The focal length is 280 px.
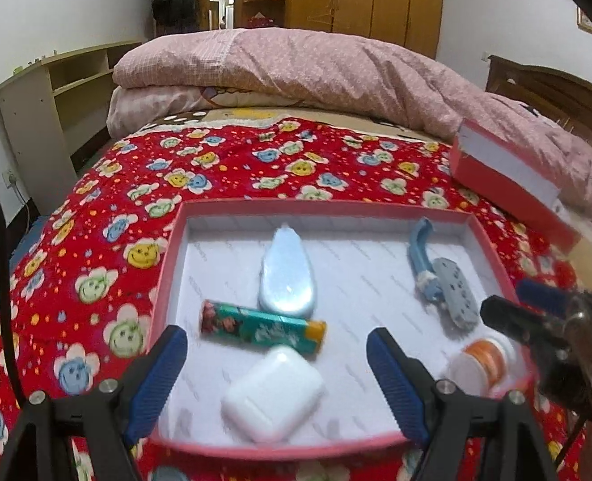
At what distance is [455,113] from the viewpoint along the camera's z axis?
23.49 inches

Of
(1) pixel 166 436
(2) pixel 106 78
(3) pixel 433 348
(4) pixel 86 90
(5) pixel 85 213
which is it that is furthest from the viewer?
(2) pixel 106 78

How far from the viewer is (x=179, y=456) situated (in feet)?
0.372

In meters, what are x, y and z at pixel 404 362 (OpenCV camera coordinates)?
(0.039, 0.042, 0.085)

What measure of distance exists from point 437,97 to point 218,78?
0.560 m

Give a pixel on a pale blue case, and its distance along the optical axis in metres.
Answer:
(287, 273), 0.192 metres

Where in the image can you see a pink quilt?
(309, 72)

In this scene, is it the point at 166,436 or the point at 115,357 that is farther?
the point at 115,357

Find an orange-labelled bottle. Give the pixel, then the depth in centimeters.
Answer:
[481, 365], 13.3 centimeters

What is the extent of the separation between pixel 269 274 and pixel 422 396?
0.138 m

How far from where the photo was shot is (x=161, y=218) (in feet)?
0.798

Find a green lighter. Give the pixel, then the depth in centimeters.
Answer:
(262, 329), 16.1 centimeters

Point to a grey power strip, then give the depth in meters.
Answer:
(457, 296), 0.194 meters

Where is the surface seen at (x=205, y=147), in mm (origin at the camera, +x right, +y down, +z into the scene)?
(-133, -141, 379)

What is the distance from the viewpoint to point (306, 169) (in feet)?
1.104

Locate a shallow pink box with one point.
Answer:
[488, 246]

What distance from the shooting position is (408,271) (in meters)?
0.225

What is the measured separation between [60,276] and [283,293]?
198 millimetres

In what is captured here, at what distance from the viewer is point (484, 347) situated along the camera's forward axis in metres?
0.145

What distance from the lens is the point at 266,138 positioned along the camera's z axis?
409 mm

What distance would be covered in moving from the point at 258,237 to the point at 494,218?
0.339 metres

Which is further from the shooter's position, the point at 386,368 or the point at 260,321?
the point at 260,321

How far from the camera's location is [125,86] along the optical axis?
537 mm
